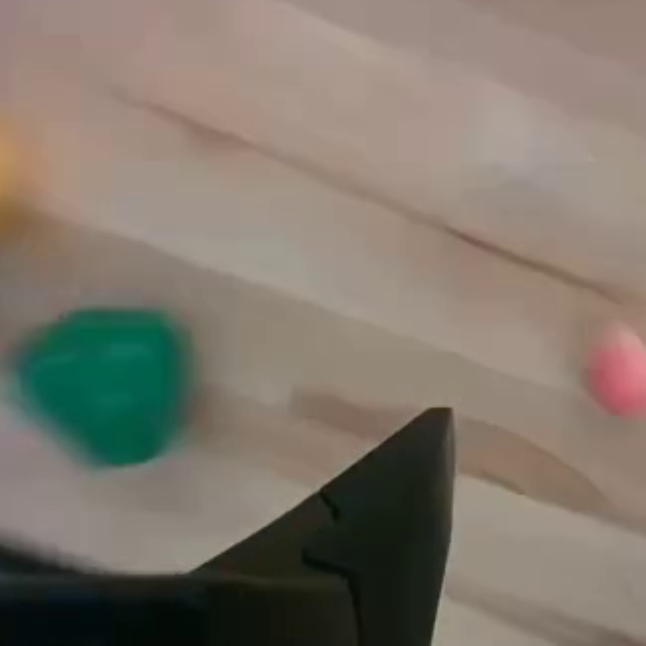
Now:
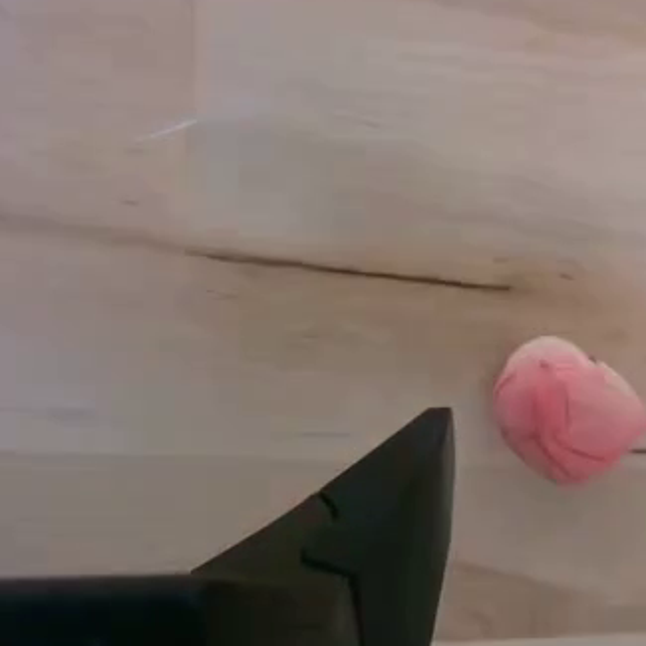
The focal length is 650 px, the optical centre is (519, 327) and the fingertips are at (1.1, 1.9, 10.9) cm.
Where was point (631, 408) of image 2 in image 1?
out of view
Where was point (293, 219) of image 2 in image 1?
[503, 223]
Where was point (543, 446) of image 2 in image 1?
[603, 386]
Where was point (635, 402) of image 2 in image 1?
out of view
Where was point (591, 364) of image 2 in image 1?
[644, 346]
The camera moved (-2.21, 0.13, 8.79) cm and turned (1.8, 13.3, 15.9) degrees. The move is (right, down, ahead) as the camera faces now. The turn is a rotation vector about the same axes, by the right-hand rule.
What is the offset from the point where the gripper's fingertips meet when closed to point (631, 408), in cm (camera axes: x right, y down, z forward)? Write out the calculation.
Match in image 1: out of view, so can't triangulate
Depth ≈ 13.3 cm
Right of the camera = (x − centre x) × depth ÷ focal length = (631 − 519) × 13.3 ÷ 650 = 2.3 cm
Down from the camera = (y − centre y) × depth ÷ focal length = (408 − 327) × 13.3 ÷ 650 = 1.7 cm
From the fingertips = (right, down, depth) − fingertips = (2.3, 1.7, 13.3) − (1.1, 1.9, 10.9) = (1.2, -0.2, 2.4) cm
Between the fingers? no
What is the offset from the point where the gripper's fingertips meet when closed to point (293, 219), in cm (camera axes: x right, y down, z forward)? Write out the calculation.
Match in image 1: (503, 223)
Lens distortion: small
With the camera's turn undone = (503, 223) rotated by (-1.8, -13.3, -15.9) degrees = (324, 270)
Disparity in y = 270 − 219 = 51 px
Pixels from centre = 270 − 327 = -57 px
Depth = (focal length × move down − pixels from centre × move ahead) ÷ disparity = (650 × 0.13 − (-57) × 8.79) ÷ 51 = (84.5 − (-501.03)) ÷ 51 = 585.53 ÷ 51 = 11.5 cm
Right of the camera = (x − centre x) × depth ÷ focal length = (293 − 519) × 11.5 ÷ 650 = -4.0 cm
Down from the camera = (y − centre y) × depth ÷ focal length = (219 − 327) × 11.5 ÷ 650 = -1.9 cm
From the fingertips = (right, down, depth) − fingertips = (-4.0, -1.9, 11.5) − (1.1, 1.9, 10.9) = (-5.1, -3.8, 0.6) cm
Between the fingers? no
